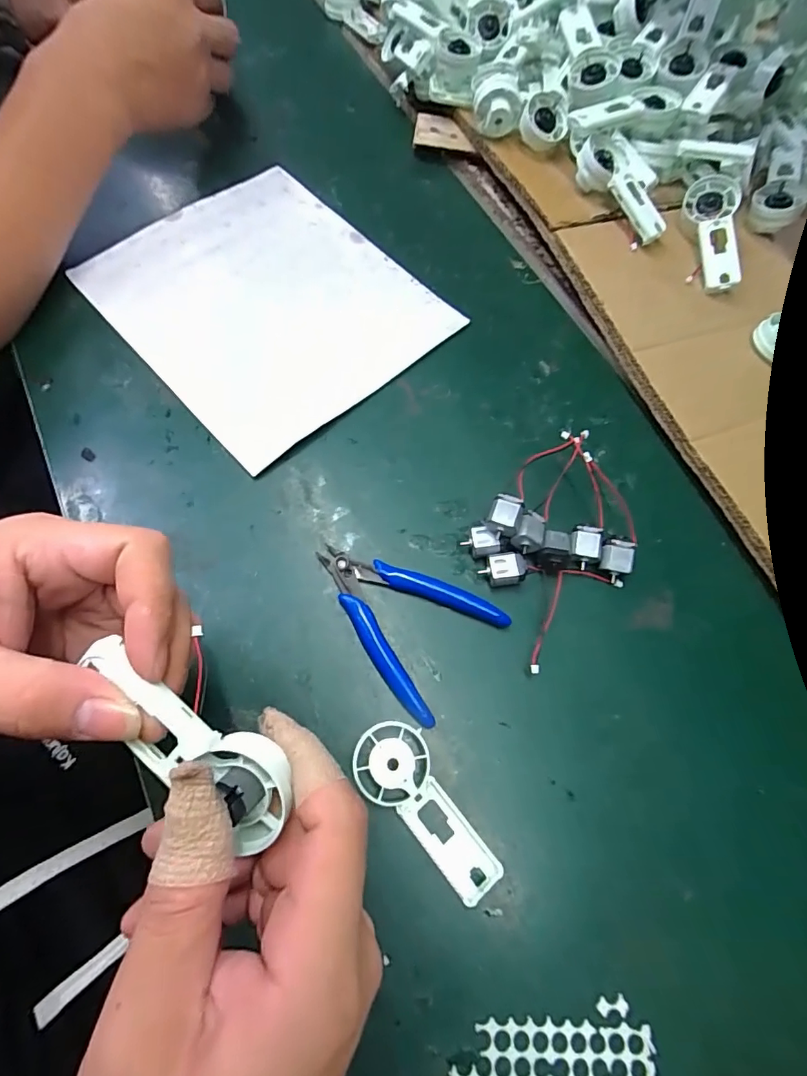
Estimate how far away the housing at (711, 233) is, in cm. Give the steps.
Edges: (713, 173), (713, 293)
True size ≈ 9.8 cm
Apparent size = 293 − 173 = 120 px
Focal length ≈ 490 px
Distance from the camera = focal length × true size ÷ apparent size = 490 × 9.8 ÷ 120 = 40.0 cm
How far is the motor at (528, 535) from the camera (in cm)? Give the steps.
Edges: (538, 514), (521, 554)
True size ≈ 2.7 cm
Apparent size = √((538 − 521)² + (554 − 514)²) = 43 px
Distance from the camera = focal length × true size ÷ apparent size = 490 × 2.7 ÷ 43 = 30.8 cm
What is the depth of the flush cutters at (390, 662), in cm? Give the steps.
Edges: (327, 548), (432, 728)
True size ≈ 12.6 cm
Apparent size = √((432 − 327)² + (728 − 548)²) = 208 px
Distance from the camera = focal length × true size ÷ apparent size = 490 × 12.6 ÷ 208 = 29.7 cm
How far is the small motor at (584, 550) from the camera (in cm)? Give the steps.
Edges: (585, 525), (585, 569)
True size ≈ 2.8 cm
Apparent size = 569 − 525 = 44 px
Distance from the camera = focal length × true size ÷ apparent size = 490 × 2.8 ÷ 44 = 31.2 cm
